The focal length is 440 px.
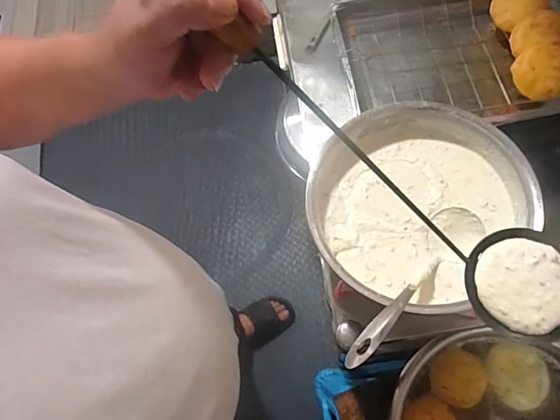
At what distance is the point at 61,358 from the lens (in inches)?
9.96

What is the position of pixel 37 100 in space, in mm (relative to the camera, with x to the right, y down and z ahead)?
(-183, -83, 343)

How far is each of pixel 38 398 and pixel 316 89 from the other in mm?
615

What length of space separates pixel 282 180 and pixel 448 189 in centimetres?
98.2

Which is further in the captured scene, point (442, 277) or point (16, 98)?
point (442, 277)

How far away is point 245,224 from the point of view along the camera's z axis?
1.492 m

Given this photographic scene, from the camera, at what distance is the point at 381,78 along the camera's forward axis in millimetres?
713

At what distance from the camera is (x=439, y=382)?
26.10 inches

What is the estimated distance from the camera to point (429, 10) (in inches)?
29.38

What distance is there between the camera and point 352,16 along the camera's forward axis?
74.5 centimetres

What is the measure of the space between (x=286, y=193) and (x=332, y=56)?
80.4 centimetres

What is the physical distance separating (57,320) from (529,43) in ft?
2.320

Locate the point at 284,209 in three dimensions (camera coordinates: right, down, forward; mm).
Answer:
(19, -3, 1482)

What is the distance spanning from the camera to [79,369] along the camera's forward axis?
0.259 metres

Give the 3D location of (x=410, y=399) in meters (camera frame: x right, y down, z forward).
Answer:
(0.207, 0.299, 0.675)

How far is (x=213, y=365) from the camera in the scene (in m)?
0.368

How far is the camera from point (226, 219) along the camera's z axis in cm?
150.5

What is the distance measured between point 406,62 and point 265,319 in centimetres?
84.5

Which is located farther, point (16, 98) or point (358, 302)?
point (358, 302)

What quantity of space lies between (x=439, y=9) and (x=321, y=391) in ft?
3.224

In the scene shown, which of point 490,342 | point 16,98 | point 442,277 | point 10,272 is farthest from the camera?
point 490,342

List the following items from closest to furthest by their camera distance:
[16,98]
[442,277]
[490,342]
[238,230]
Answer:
[16,98] → [442,277] → [490,342] → [238,230]

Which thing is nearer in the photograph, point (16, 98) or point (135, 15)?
point (135, 15)
